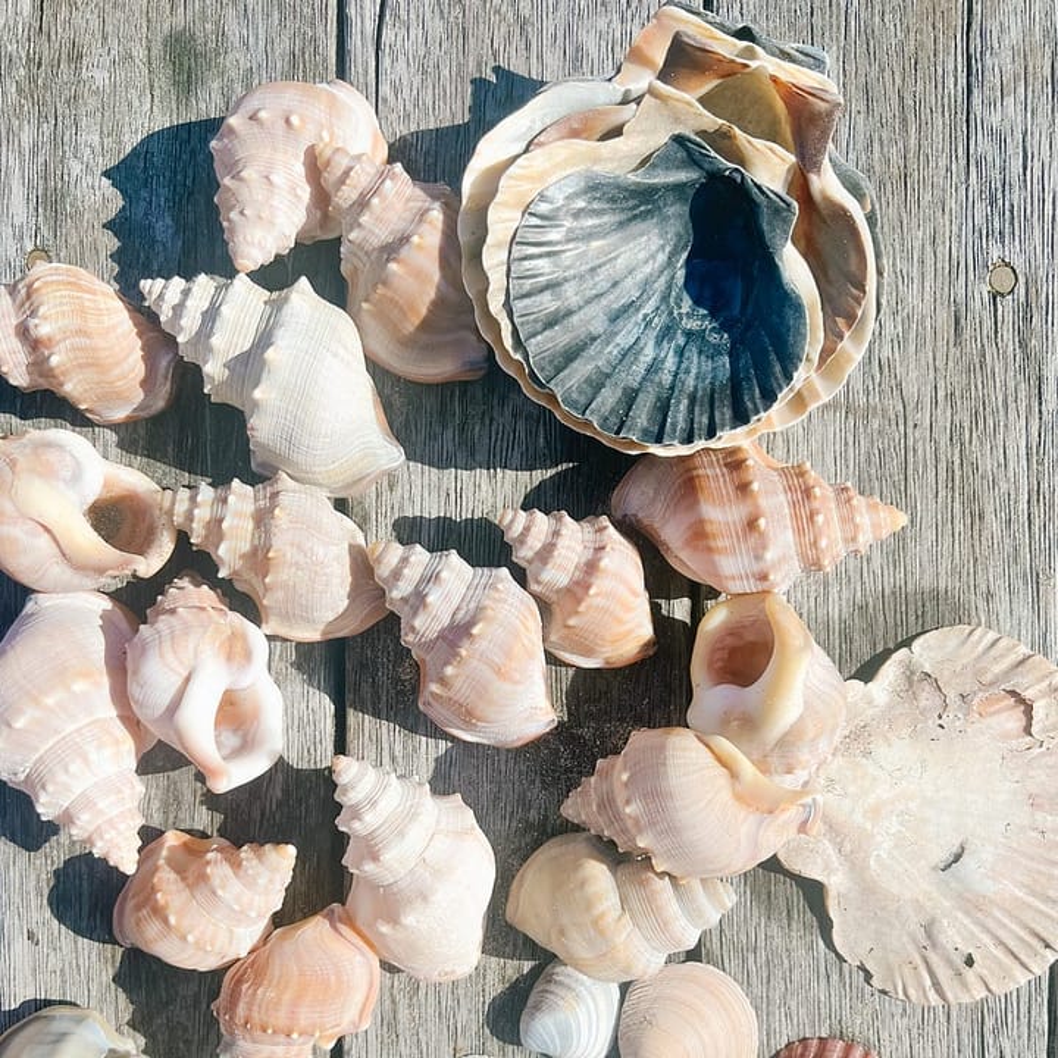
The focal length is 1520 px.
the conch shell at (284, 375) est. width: 3.9 cm
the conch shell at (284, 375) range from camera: 40.3 cm
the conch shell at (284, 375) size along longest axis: 7.7 cm
